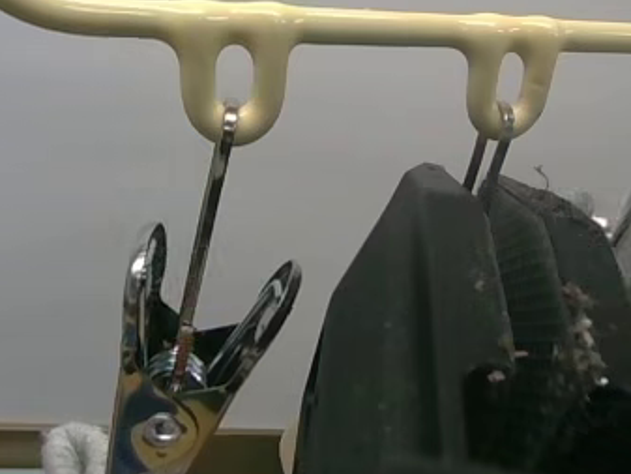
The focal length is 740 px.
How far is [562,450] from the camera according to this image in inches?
2.50

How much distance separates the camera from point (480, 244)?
7.4 cm

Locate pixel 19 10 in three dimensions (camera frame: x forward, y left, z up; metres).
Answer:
(0.119, 0.046, 0.036)

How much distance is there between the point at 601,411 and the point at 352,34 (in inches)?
3.37

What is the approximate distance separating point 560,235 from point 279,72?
70 millimetres

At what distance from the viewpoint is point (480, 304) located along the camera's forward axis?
6.8 cm

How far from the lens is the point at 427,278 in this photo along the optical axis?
7.1cm

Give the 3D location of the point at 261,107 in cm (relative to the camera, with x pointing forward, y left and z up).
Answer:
(13.5, 1.0, 2.3)

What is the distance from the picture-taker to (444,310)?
68 mm

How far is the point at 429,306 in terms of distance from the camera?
6.8 centimetres

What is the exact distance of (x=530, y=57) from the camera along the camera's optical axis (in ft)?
0.445

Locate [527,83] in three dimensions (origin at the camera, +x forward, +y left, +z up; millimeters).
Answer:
(141, -41, 30)

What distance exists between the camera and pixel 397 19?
0.135 meters

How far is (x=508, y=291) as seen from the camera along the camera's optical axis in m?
0.075
